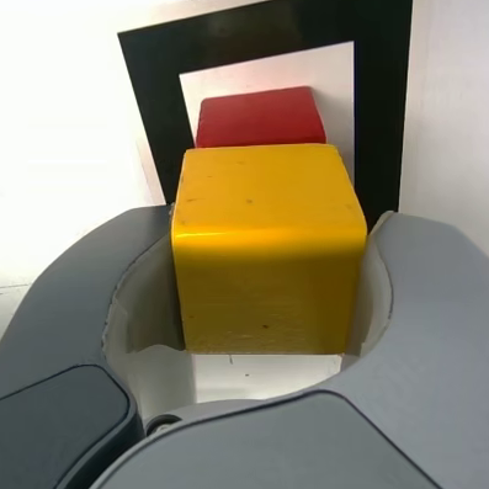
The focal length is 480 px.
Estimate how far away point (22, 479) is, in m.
0.062
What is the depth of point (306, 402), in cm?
6.2
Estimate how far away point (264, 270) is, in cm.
10.0
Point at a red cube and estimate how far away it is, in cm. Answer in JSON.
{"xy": [261, 118], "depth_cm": 15.6}
